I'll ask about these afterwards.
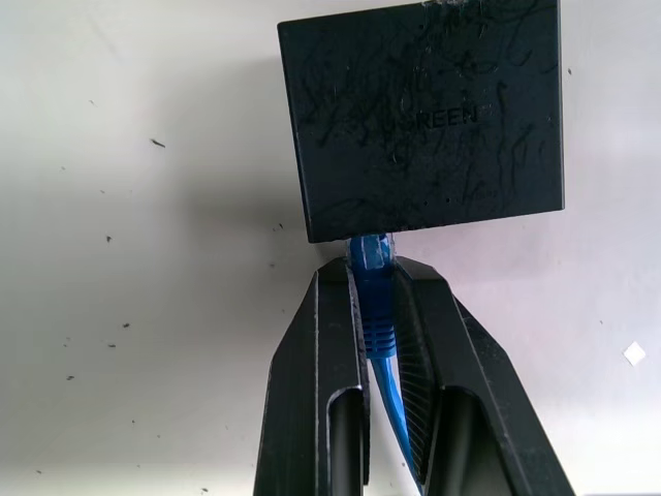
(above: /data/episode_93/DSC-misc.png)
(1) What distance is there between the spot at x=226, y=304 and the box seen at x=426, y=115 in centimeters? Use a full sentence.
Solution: The spot at x=226, y=304 and the box seen at x=426, y=115 sit about 6.4 centimetres from each other.
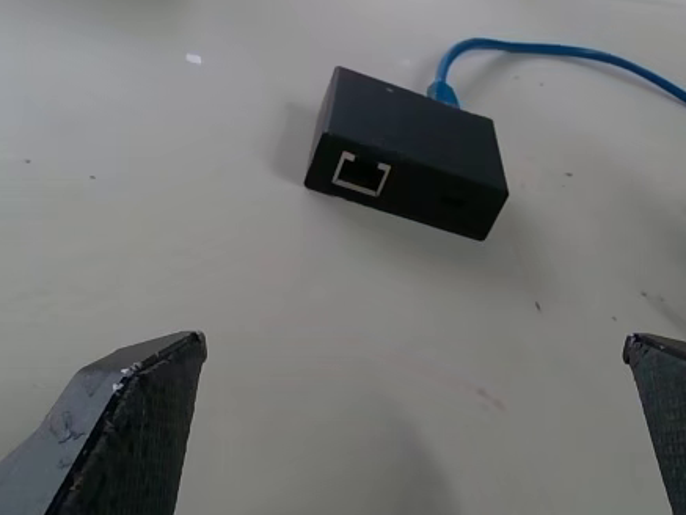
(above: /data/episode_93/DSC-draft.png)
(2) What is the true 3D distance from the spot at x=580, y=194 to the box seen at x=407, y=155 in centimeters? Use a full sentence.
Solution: The spot at x=580, y=194 and the box seen at x=407, y=155 are 8.9 centimetres apart.
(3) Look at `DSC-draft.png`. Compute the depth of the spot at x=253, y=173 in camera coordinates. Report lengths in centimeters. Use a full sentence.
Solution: Looking through the camera, the spot at x=253, y=173 is about 18.1 centimetres away.
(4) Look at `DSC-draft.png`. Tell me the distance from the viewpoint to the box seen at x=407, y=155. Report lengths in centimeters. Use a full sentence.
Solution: Relative to the camera, the box seen at x=407, y=155 sits at a depth of 17.7 centimetres.
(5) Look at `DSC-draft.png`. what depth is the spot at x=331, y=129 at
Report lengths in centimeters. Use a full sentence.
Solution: Judging by eye, the spot at x=331, y=129 is 17.4 centimetres from the camera.
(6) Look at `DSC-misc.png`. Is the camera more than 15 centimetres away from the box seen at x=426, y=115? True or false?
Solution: false
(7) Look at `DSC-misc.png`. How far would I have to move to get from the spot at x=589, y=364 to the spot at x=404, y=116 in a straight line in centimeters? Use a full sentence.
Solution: Measured point to point, the spot at x=589, y=364 and the spot at x=404, y=116 are 8.8 centimetres apart.
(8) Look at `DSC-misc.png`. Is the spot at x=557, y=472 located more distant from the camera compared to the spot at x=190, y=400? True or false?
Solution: false
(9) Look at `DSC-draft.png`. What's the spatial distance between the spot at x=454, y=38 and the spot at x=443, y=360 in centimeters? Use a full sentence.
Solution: Going straight from the spot at x=454, y=38 to the spot at x=443, y=360 covers 20.6 centimetres.
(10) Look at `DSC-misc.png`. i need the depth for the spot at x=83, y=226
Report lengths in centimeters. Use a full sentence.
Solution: The spot at x=83, y=226 appears at a camera distance of 9.8 centimetres.
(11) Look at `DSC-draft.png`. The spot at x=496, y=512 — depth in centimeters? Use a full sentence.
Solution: The distance from the camera to the spot at x=496, y=512 is 12.1 centimetres.
